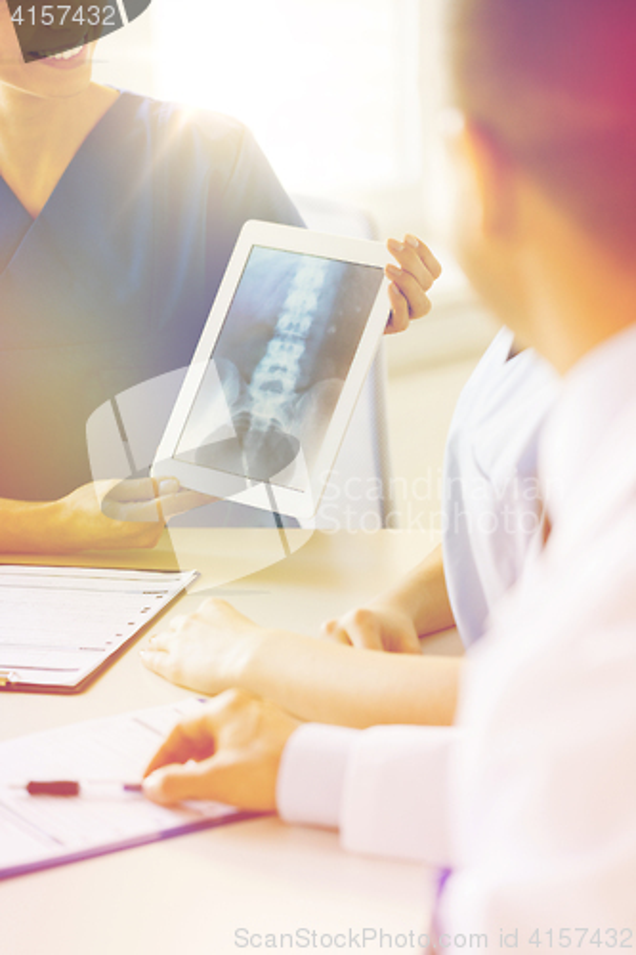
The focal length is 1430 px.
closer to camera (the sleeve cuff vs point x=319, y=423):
sleeve cuff
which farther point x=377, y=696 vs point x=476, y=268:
point x=377, y=696
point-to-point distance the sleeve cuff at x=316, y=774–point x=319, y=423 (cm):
48.3
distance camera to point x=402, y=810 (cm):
97.3
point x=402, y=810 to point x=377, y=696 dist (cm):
17.0
